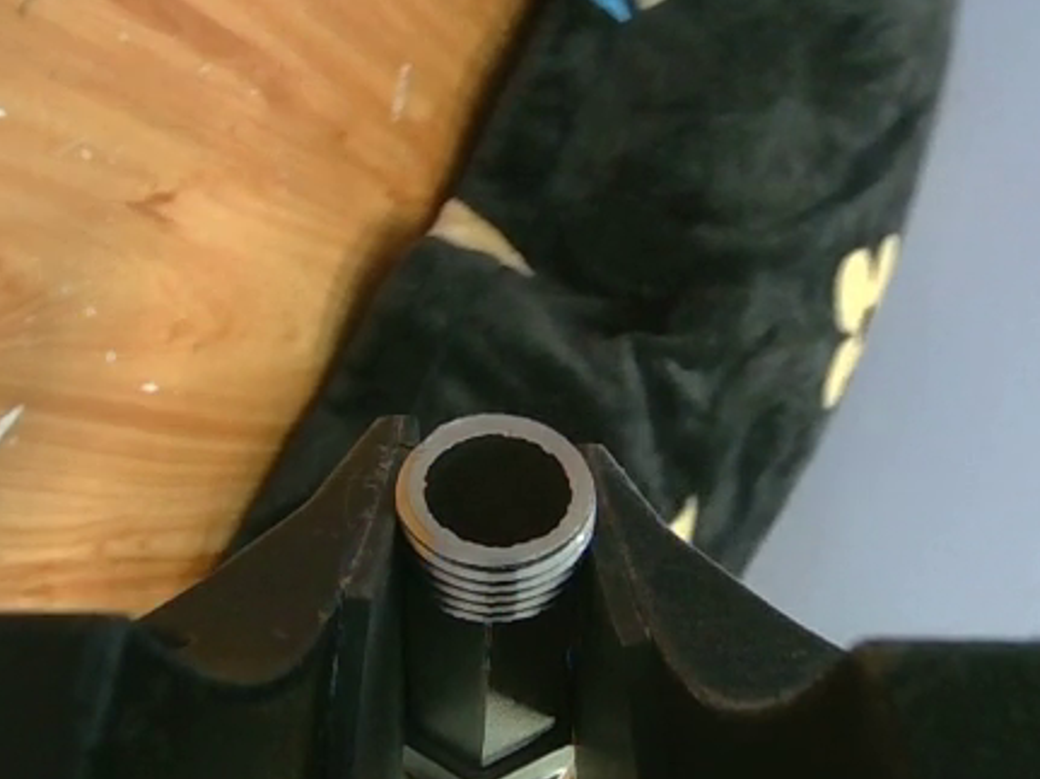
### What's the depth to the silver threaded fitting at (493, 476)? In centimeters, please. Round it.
12 centimeters

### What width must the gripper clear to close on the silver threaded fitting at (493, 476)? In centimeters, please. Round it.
2 centimeters

